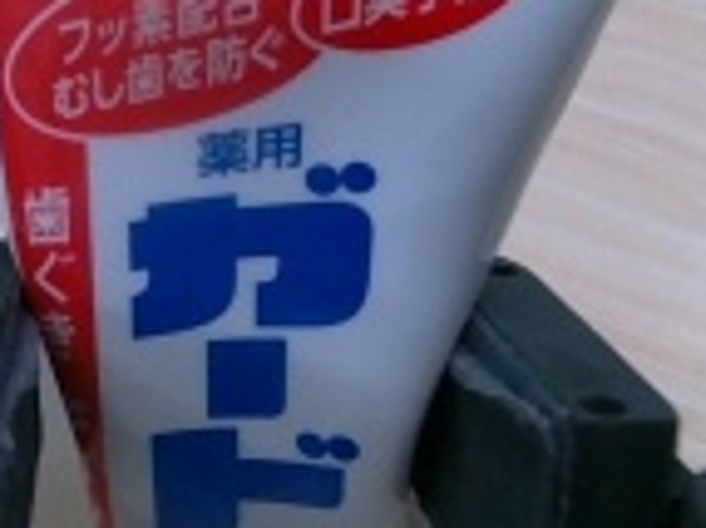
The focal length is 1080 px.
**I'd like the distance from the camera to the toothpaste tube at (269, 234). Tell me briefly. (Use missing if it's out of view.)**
3in.

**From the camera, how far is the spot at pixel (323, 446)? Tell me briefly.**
Approximately 3in.

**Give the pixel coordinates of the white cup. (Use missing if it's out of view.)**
missing

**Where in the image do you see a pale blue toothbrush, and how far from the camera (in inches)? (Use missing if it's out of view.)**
missing

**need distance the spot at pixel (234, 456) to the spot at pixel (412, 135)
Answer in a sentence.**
It comes to 1in.

